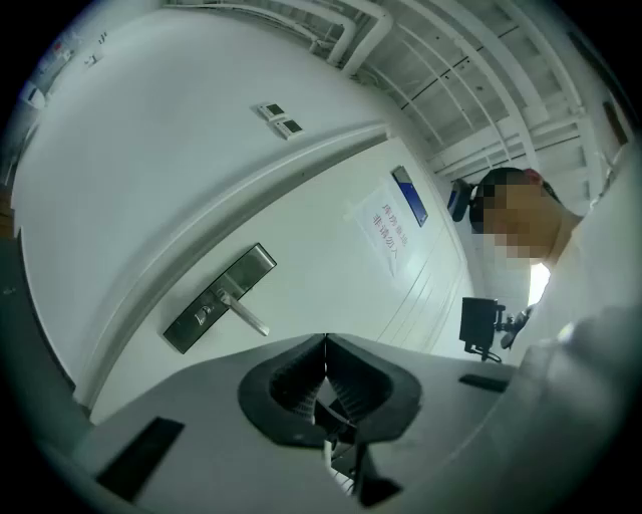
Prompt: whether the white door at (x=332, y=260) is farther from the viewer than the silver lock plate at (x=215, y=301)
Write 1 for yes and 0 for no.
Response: 1

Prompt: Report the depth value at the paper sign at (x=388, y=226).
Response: 0.481 m

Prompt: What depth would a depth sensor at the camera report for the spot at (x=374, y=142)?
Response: 0.517 m

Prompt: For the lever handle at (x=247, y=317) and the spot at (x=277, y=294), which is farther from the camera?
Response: The spot at (x=277, y=294)

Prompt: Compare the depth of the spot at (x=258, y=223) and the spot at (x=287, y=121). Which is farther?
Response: The spot at (x=287, y=121)

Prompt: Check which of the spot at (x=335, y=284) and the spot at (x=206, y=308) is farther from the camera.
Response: The spot at (x=335, y=284)

